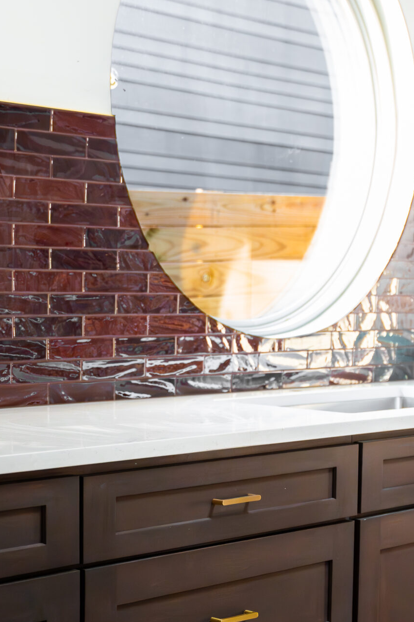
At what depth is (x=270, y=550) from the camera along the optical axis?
2037 mm

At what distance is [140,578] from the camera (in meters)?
1.80

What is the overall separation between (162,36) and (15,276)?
936 mm

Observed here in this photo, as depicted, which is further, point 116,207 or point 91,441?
point 116,207

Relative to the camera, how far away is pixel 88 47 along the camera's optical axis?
2447 mm

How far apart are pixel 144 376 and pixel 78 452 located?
2.90 ft

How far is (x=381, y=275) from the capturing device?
10.7 feet

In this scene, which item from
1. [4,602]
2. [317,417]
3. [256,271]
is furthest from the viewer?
[256,271]

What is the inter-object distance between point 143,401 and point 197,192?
0.72 m

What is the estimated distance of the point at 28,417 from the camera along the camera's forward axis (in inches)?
83.0

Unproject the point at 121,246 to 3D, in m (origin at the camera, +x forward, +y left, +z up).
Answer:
(2.51, 0.21, 0.15)

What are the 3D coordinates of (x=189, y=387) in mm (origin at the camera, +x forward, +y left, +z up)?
(2679, 45, -197)

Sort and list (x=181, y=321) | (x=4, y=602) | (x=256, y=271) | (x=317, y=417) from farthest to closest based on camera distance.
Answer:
(x=256, y=271)
(x=181, y=321)
(x=317, y=417)
(x=4, y=602)

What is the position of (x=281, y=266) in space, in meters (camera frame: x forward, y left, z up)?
(3.25, -0.23, 0.14)

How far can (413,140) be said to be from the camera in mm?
3330

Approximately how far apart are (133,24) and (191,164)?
0.41 meters

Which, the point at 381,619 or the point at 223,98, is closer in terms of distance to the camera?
the point at 381,619

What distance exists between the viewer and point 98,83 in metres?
2.47

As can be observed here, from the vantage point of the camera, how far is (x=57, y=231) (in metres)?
2.38

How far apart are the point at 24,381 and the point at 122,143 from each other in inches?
29.9

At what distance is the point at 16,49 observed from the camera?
90.9 inches

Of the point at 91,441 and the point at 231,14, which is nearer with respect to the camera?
the point at 91,441

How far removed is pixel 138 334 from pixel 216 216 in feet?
2.00
